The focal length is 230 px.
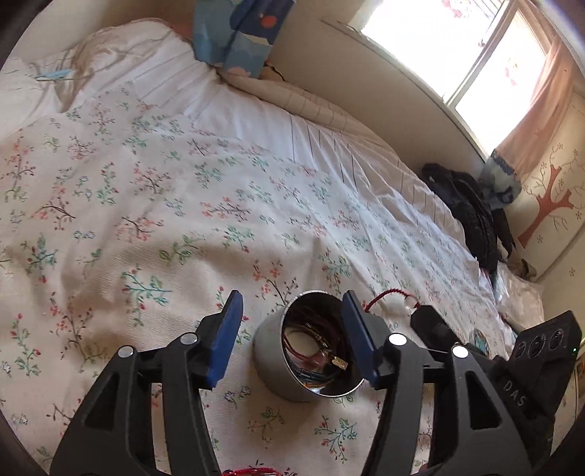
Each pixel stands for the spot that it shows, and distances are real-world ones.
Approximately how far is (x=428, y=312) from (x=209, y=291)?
173mm

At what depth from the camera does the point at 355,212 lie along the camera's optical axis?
1.351 ft

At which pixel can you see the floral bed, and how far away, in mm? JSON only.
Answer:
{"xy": [146, 205], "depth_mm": 210}

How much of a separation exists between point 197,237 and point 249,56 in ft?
2.384

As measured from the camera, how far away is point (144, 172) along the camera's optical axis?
24.5 centimetres

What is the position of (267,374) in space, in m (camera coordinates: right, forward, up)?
(-0.018, 0.159, -0.110)

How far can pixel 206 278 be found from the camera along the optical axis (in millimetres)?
185

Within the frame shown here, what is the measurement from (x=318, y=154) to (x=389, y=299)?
15.71 inches

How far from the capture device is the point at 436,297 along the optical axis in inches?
13.89

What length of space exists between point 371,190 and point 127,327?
24.10 inches

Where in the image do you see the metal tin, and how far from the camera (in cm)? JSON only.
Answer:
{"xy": [272, 361], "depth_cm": 15.3}

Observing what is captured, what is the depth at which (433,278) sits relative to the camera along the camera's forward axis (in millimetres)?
383

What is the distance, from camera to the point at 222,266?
0.665 ft

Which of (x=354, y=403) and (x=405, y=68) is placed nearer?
(x=354, y=403)

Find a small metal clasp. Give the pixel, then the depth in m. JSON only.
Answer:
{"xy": [338, 363], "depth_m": 0.198}

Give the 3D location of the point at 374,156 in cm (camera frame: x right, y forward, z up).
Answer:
(28.5, 68.9, 27.5)

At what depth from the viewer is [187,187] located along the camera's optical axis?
25.9 cm

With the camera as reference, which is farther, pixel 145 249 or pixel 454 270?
pixel 454 270

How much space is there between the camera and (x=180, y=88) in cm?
41.8

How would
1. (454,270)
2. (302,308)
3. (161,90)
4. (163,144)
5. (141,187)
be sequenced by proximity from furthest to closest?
(454,270), (161,90), (163,144), (141,187), (302,308)
